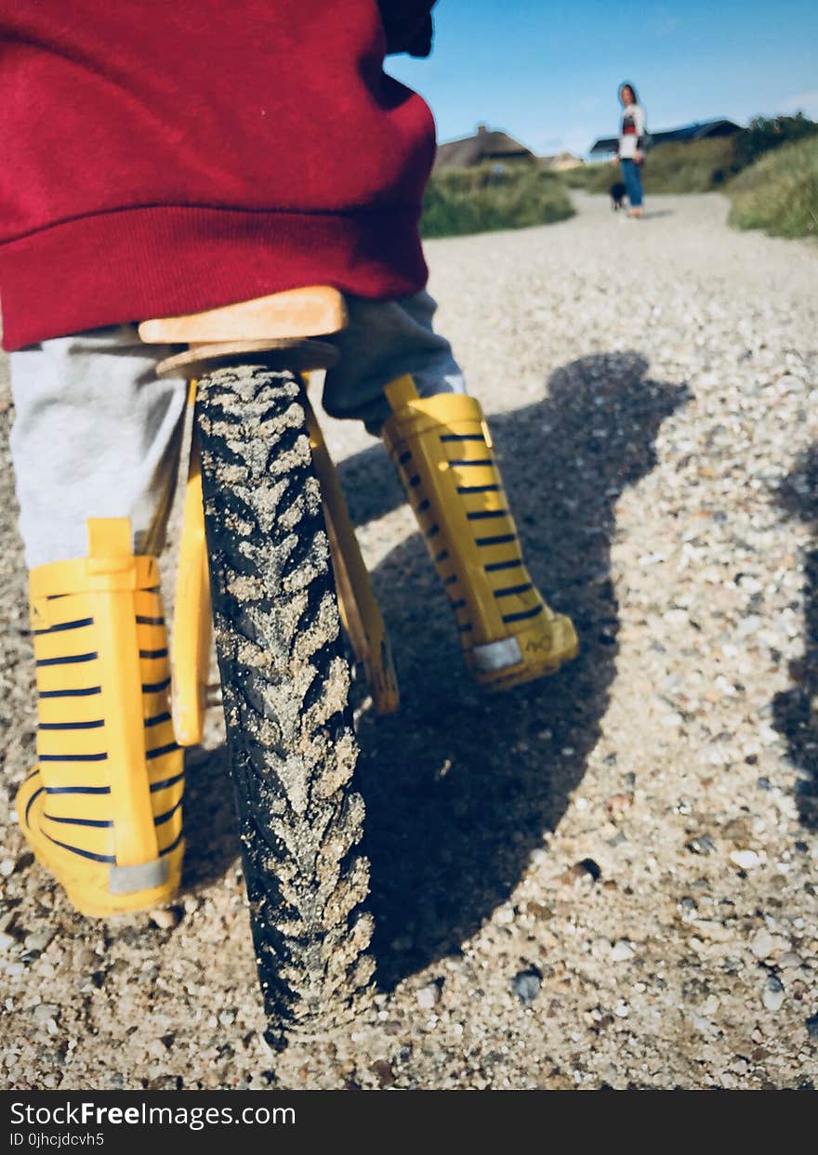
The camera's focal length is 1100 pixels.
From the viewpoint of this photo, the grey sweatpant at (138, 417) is 0.60 meters away.
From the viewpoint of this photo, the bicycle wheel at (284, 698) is 0.50 meters away.
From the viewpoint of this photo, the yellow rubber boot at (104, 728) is 0.57 meters away.
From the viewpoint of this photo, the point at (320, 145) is 0.58 meters away.
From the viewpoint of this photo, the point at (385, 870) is 0.65 meters away.
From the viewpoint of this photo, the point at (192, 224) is 0.56 meters away.
